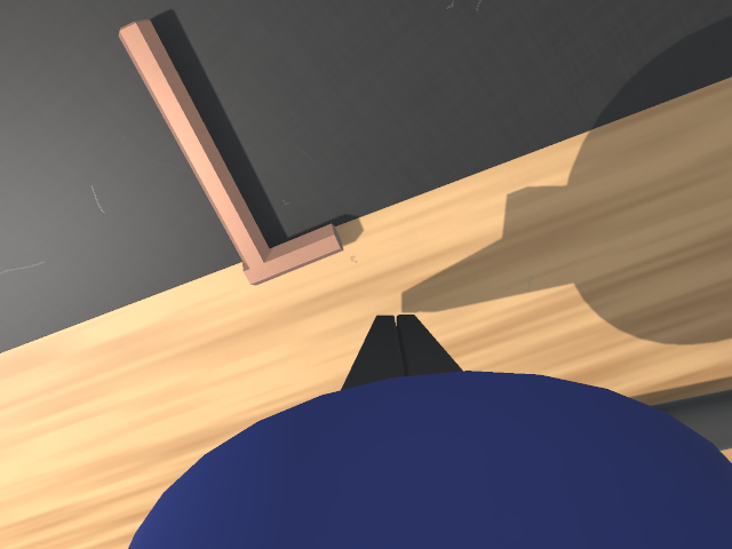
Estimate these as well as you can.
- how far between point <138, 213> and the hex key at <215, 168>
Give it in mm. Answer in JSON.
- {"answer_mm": 28}
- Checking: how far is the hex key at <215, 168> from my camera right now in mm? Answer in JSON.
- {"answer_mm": 119}
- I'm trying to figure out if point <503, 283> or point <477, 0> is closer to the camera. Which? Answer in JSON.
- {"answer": "point <477, 0>"}
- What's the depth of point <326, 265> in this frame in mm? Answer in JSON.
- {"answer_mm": 137}
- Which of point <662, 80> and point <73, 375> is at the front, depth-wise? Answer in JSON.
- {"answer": "point <662, 80>"}
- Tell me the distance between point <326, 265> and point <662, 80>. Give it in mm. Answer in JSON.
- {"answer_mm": 97}
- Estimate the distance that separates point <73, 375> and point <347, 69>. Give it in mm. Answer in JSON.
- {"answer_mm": 120}
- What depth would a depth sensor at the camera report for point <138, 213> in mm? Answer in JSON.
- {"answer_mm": 130}
